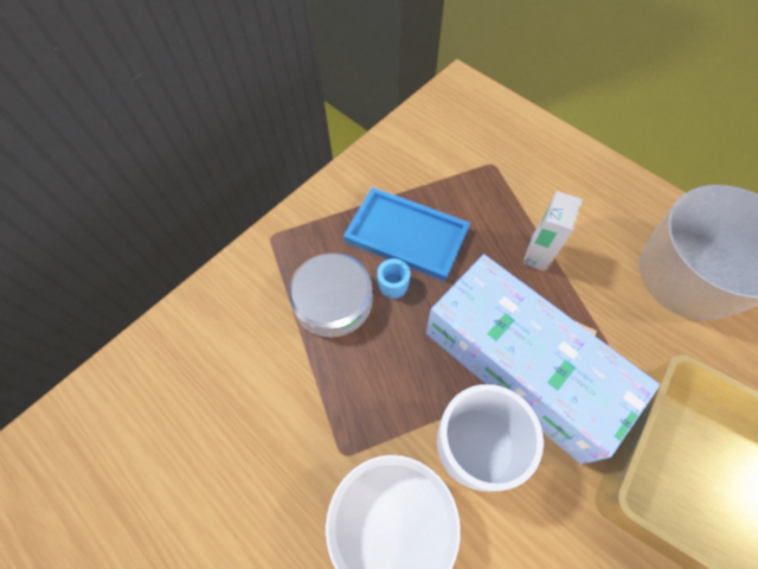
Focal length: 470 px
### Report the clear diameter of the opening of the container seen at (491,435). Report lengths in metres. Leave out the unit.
0.072

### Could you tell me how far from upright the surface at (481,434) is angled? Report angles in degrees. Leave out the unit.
90

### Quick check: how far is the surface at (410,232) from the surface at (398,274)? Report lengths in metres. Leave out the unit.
0.056

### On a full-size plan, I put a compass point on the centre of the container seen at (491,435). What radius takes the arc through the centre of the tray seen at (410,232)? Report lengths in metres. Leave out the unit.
0.239

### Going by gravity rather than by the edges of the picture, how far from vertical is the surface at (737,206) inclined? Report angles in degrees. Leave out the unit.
5

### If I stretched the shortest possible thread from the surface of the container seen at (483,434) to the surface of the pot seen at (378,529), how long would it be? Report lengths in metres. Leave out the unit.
0.010

